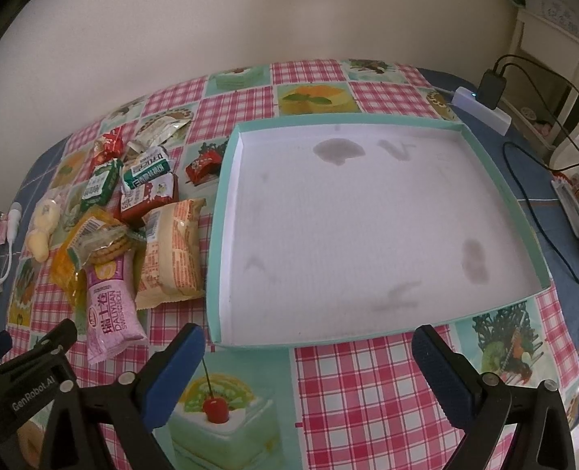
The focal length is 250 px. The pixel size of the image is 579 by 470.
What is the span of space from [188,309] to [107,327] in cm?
7.2

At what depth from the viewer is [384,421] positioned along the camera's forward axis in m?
0.122

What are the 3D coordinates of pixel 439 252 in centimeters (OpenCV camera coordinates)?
(12.8, 1.3, 18.7)

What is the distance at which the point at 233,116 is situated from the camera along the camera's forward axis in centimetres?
32.1

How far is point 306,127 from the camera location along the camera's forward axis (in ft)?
0.866

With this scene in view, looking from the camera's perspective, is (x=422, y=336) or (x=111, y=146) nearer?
(x=422, y=336)

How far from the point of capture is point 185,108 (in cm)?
35.1

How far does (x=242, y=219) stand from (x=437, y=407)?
221mm

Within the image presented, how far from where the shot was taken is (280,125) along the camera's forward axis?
0.856ft

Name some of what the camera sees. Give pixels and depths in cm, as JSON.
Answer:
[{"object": "shallow teal-rimmed white tray", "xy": [461, 176], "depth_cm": 23.1}]

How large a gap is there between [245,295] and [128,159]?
0.959 feet

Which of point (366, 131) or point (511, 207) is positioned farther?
point (366, 131)

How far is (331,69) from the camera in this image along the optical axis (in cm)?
36.9

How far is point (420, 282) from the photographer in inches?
6.92

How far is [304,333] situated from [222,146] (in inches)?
9.26

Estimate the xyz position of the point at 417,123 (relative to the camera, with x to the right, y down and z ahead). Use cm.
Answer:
(15.4, -14.1, 25.7)

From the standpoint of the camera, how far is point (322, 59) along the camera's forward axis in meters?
0.392

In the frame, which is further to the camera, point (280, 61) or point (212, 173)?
point (280, 61)
